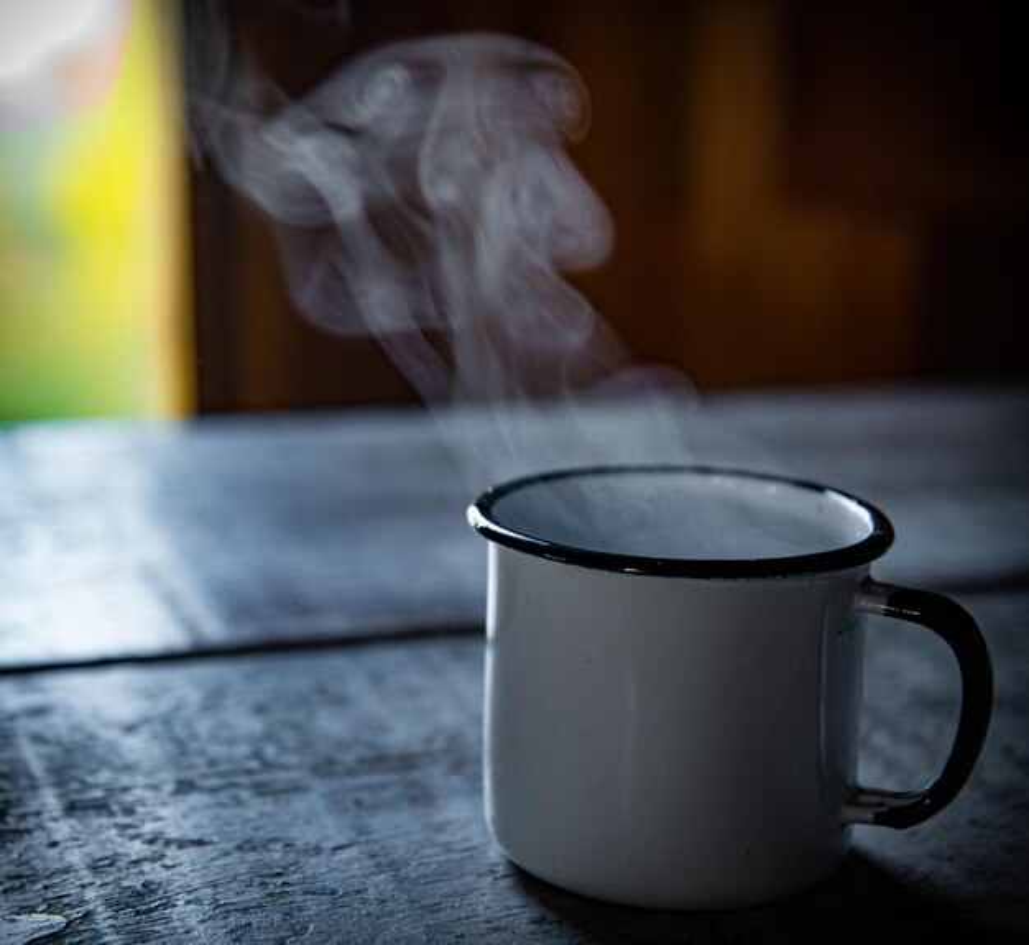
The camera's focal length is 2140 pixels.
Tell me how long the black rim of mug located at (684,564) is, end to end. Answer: 8.5 cm
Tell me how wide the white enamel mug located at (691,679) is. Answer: 9.2 cm
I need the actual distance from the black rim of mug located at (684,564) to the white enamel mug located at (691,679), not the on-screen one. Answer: 2.4 cm
